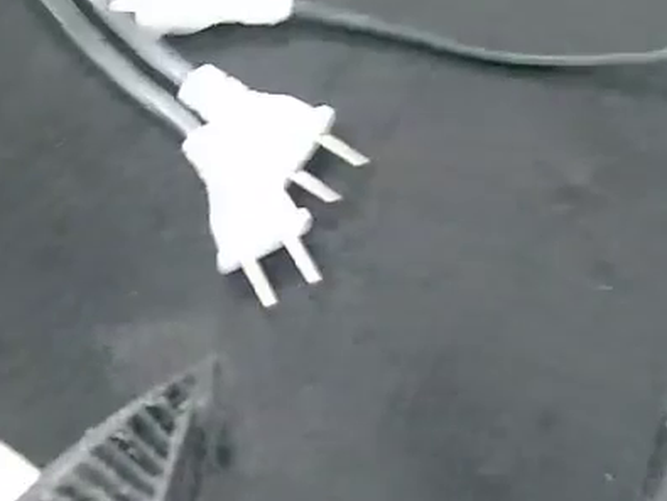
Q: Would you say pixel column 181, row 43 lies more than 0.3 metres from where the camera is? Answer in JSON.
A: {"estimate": false}
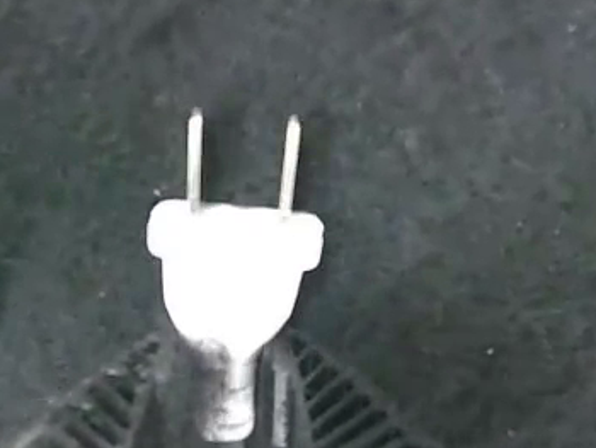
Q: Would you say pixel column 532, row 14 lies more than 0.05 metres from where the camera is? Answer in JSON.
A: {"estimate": true}
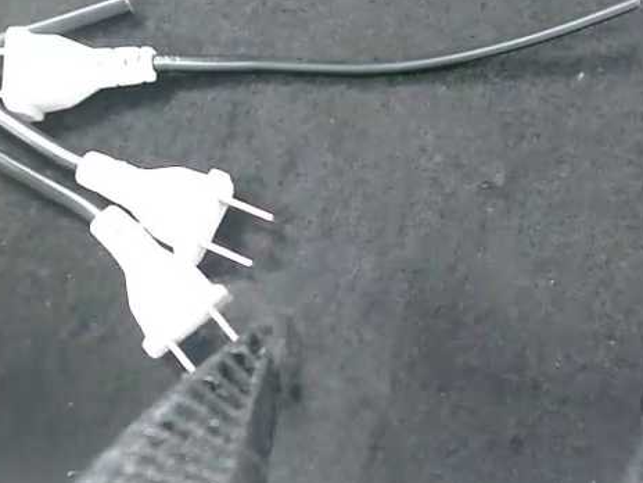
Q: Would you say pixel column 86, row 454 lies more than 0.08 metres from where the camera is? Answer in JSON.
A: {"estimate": true}
